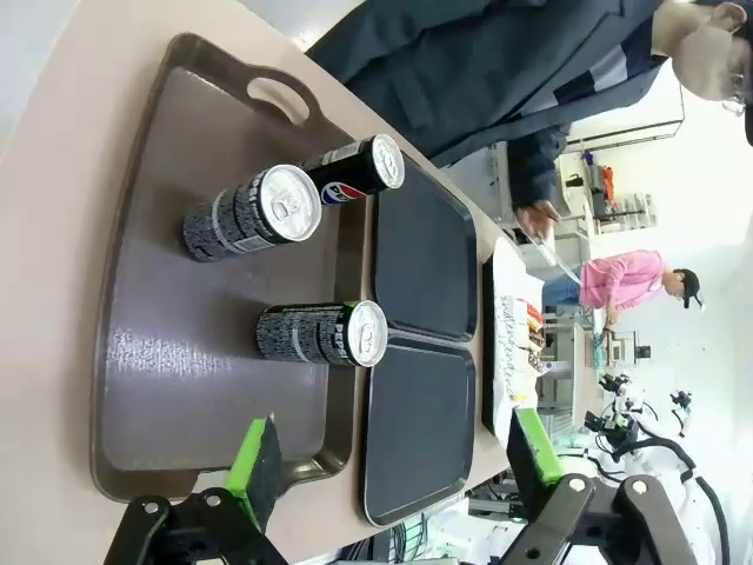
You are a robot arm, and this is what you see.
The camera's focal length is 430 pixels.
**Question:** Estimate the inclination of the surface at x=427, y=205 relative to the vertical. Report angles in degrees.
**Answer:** 90

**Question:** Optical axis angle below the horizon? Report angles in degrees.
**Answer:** 35

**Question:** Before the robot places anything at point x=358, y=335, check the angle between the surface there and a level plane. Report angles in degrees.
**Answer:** 3

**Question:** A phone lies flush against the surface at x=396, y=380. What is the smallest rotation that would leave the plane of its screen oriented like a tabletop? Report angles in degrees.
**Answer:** 1

